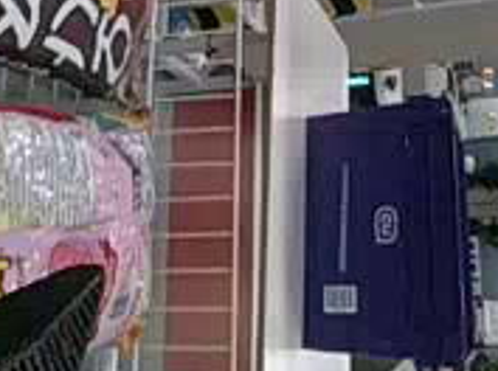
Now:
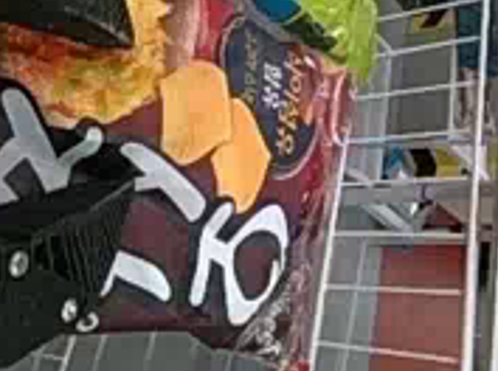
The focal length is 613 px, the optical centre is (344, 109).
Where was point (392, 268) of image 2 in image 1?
[183, 115]
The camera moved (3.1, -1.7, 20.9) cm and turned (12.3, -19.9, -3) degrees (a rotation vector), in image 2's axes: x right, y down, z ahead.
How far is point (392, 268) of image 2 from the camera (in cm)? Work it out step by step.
In image 1: (183, 115)
Lens distortion: small
Corrected for the turn = (183, 115) rotated by (-12.3, 19.9, 3) degrees = (396, 245)
Parallax in y = 245 − 268 = -23 px
Pixels from centre = 245 − 109 = 136 px
Depth = (focal length × move down − pixels from centre × move ahead) / parallax = (613 × (-1.7) − 136 × 20.9) / (-23) = (-1042.1 − 2842.4) / (-23) = -3884.5 / (-23) = 168.9 cm
